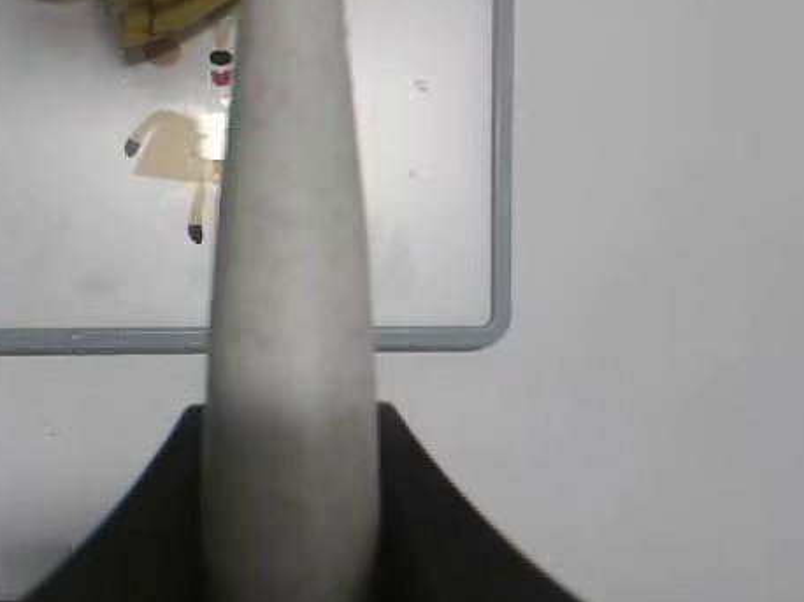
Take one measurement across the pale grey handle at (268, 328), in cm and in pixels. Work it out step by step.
Real size ≈ 1.7 cm
Edge pixels: (213, 328), (371, 328)
Size in the image = 371 - 213 = 158 px
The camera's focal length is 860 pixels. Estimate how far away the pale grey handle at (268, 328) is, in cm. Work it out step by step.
Depth = focal length * real size / size in the image = 860 * 1.7 / 158 = 9.3 cm
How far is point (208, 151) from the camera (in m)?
0.309
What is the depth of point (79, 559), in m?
0.082
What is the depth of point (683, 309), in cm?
32.4
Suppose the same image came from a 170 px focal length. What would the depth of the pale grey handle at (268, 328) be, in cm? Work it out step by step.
Depth = focal length * real size / size in the image = 170 * 1.7 / 158 = 1.8 cm
